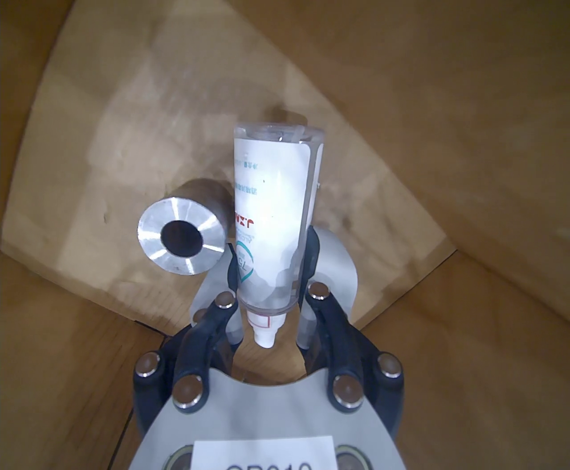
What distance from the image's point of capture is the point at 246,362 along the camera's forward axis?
22.7 cm

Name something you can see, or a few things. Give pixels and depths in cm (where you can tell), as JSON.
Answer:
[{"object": "metal cylinder", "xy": [182, 241]}, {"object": "bottle", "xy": [274, 214], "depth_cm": 10.8}]

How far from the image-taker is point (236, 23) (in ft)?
0.360

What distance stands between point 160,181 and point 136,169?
0.016 m

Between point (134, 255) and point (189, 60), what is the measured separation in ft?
0.452

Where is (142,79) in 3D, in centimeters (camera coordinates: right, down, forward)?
(-7.8, -8.9, 11.7)

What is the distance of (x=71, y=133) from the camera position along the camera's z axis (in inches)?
4.92

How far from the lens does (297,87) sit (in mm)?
125

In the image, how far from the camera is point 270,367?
232mm

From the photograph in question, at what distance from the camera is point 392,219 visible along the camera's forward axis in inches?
6.57

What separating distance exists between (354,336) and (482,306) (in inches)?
5.31

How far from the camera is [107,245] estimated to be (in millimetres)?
157

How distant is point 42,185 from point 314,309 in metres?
0.190

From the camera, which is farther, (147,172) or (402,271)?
(402,271)

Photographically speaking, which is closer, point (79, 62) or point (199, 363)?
point (199, 363)

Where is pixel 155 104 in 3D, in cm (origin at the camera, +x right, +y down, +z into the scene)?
(-7.3, -7.7, 12.4)

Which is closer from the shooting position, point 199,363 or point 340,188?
point 199,363

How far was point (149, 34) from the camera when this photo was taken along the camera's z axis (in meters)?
0.108
